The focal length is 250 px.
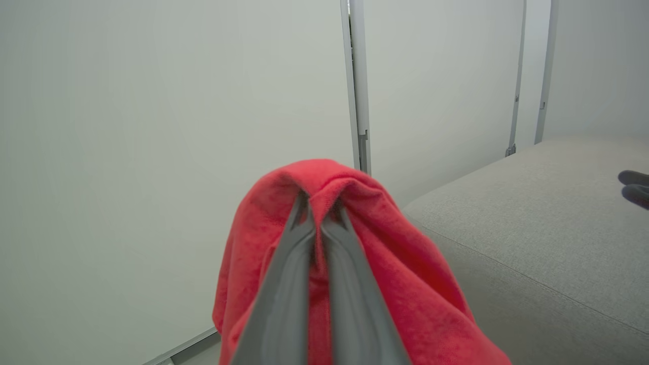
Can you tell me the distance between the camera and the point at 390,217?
0.097 metres

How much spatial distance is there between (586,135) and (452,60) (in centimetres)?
57.8

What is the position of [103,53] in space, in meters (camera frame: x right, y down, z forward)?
(-0.409, -0.225, 0.437)

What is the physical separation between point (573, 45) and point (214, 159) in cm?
149.8

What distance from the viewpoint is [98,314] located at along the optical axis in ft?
1.704

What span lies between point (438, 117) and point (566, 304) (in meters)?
0.799

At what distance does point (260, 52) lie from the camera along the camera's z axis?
1.929ft

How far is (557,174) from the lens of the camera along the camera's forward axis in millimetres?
612

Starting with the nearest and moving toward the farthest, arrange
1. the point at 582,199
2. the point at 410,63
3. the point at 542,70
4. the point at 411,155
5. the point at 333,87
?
1. the point at 582,199
2. the point at 333,87
3. the point at 410,63
4. the point at 411,155
5. the point at 542,70

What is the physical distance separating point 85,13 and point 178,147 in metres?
0.281

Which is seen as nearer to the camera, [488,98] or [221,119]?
[221,119]

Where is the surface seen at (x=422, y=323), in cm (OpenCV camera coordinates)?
(3.8, 5.7, 9.4)

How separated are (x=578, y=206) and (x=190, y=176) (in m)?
0.826

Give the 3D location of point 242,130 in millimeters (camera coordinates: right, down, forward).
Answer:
(-199, -111, 605)

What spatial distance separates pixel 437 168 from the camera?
1083 millimetres

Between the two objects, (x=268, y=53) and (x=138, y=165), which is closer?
(x=138, y=165)

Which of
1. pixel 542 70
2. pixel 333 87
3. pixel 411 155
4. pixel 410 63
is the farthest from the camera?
pixel 542 70

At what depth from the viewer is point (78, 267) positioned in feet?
1.587

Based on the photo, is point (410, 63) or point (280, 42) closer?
point (280, 42)

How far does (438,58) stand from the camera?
91.8cm

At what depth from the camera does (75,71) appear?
42.1 centimetres

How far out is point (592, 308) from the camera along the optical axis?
1.029ft

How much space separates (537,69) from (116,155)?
5.573ft
